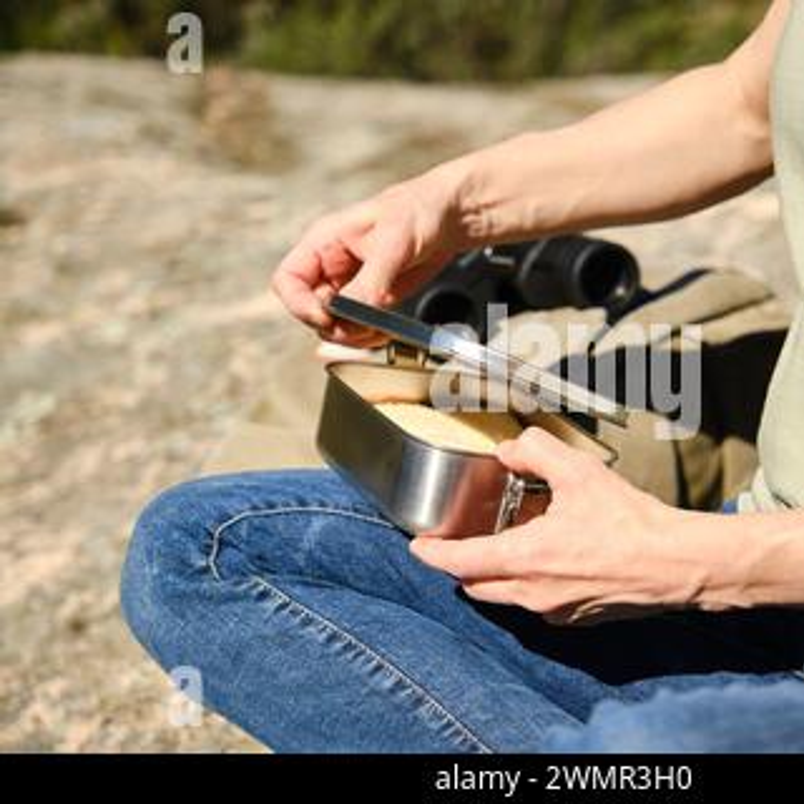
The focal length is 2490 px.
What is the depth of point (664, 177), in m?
1.417
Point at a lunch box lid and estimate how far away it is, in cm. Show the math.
Location: (483, 360)
Edge pixels: (332, 300), (626, 420)
Apparent span = sqrt((626 - 332)^2 + (420 - 300)^2) = 318 px
Physical span ≈ 15.7 cm
Distance = focal length * physical span / apparent span = 2490 * 15.7 / 318 = 122.9 cm
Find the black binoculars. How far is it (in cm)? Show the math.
Location: (528, 282)
Edge pixels: (398, 307), (639, 267)
Apparent span = sqrt((639 - 398)^2 + (307 - 267)^2) = 244 px
Physical span ≈ 15.9 cm
Distance = focal length * physical span / apparent span = 2490 * 15.9 / 244 = 162.3 cm
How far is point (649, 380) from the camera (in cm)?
153.3
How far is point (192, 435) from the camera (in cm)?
199.3
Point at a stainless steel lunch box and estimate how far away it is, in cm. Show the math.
Location: (428, 466)
Edge pixels: (325, 398), (614, 461)
Apparent span = sqrt((614 - 325)^2 + (461 - 398)^2) = 296 px
Physical span ≈ 14.8 cm
Distance = focal length * physical span / apparent span = 2490 * 14.8 / 296 = 124.5 cm
